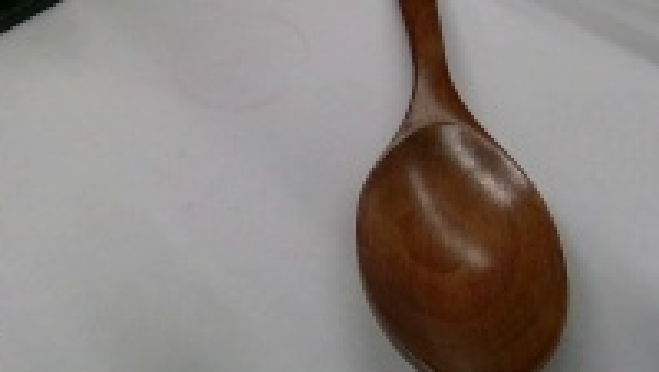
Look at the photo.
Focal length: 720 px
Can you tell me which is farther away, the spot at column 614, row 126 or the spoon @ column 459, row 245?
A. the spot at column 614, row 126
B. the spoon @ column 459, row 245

A

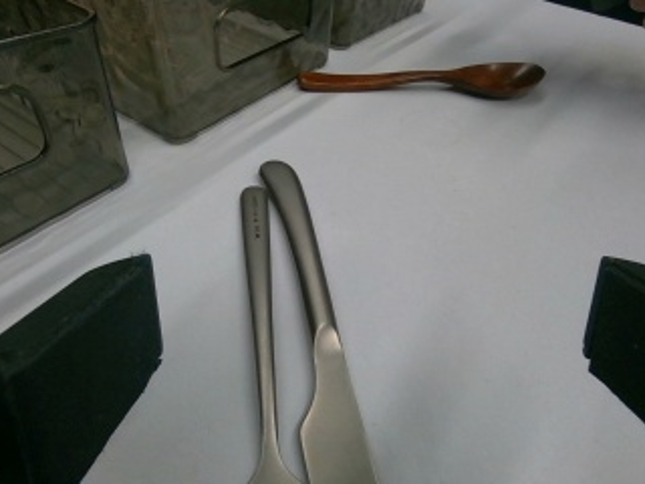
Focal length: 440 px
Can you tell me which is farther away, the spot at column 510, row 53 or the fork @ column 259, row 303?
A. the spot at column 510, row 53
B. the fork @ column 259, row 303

A

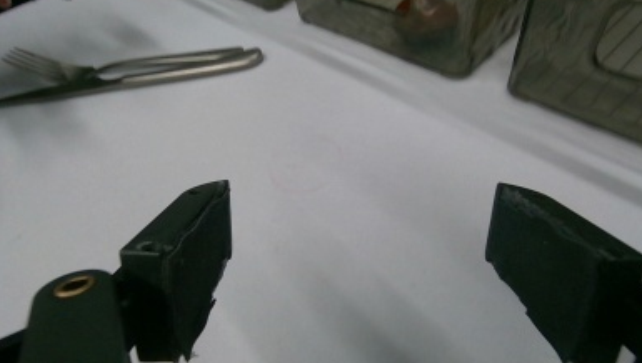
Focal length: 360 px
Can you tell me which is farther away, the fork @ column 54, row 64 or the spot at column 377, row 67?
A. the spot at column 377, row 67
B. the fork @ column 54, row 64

B

